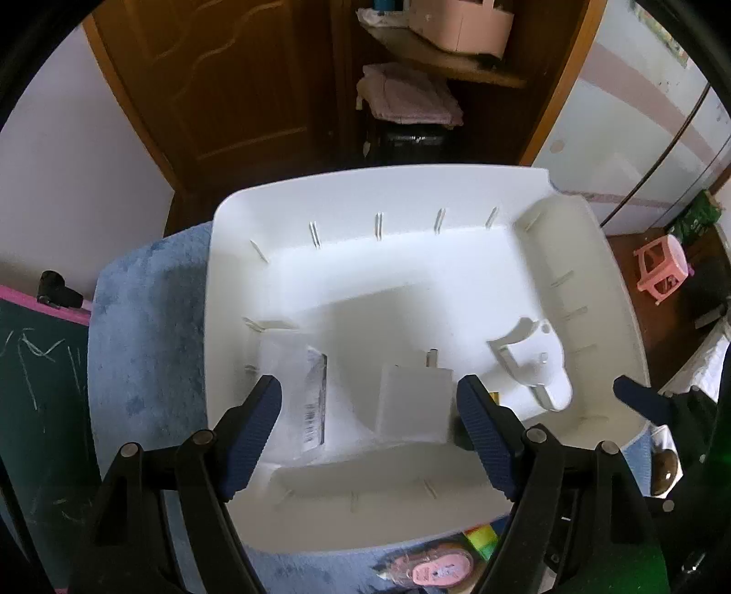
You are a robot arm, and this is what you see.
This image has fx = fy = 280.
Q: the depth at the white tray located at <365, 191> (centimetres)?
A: Roughly 20.5 cm.
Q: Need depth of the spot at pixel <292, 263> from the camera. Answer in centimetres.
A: Roughly 25.3 cm.
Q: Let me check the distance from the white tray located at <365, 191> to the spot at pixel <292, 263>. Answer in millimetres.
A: Roughly 97 mm.
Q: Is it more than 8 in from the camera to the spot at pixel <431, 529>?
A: No.
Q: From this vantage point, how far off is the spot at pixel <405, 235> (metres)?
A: Roughly 0.263 m.
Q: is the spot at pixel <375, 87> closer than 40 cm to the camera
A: No.
